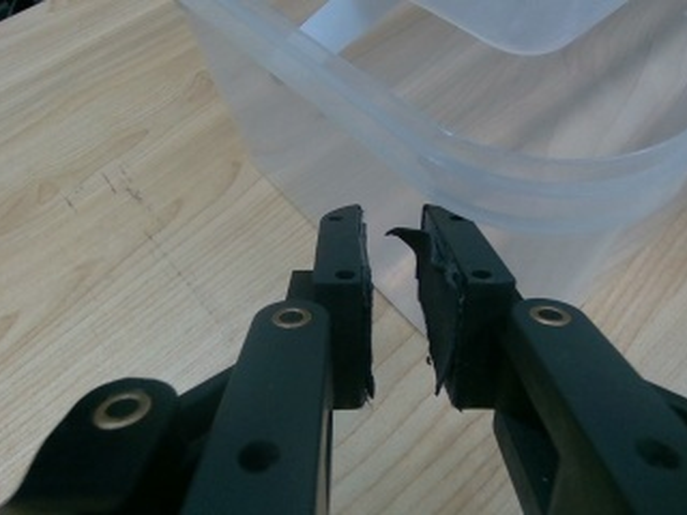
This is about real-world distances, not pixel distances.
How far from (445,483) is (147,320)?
5.09 inches

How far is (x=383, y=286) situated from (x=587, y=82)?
6.48 inches

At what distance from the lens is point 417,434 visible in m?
0.16

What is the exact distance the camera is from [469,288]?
80mm

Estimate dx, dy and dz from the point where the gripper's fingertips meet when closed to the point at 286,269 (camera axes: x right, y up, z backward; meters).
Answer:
(-0.038, -0.003, -0.086)

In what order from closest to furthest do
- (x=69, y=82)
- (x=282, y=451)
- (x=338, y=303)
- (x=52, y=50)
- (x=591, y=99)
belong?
1. (x=282, y=451)
2. (x=338, y=303)
3. (x=591, y=99)
4. (x=69, y=82)
5. (x=52, y=50)

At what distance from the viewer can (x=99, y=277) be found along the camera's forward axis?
20.5cm

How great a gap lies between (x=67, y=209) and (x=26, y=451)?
11.2 centimetres

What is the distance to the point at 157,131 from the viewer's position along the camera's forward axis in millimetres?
251

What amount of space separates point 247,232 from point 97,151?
106 mm

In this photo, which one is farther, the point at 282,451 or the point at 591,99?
the point at 591,99

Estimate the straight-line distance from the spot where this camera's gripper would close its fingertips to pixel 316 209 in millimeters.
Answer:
101

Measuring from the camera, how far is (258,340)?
7.2 cm

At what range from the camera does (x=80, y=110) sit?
27.0 centimetres

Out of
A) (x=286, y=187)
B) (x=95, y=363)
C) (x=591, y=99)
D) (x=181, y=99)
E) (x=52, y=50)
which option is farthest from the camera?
(x=52, y=50)

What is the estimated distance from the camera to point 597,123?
230 millimetres

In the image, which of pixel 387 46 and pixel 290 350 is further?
pixel 387 46

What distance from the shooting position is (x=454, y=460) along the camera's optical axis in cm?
15.2

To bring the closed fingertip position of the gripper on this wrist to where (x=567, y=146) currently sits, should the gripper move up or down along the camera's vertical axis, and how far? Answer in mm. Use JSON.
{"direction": "up", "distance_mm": 57}

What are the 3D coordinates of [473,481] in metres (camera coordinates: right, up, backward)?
(0.042, -0.072, -0.148)

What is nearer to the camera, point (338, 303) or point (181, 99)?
point (338, 303)

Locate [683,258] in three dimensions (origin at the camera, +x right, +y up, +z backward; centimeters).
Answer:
(13.5, 0.0, -17.8)

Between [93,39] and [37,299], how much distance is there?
0.19 meters

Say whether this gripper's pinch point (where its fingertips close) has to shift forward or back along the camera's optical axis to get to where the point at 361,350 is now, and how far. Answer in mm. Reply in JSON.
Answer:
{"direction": "back", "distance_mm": 24}

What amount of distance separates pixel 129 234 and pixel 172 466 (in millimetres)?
178

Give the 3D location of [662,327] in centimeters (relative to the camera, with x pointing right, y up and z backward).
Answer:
(11.7, -2.6, -16.5)

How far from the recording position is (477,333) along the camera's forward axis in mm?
83
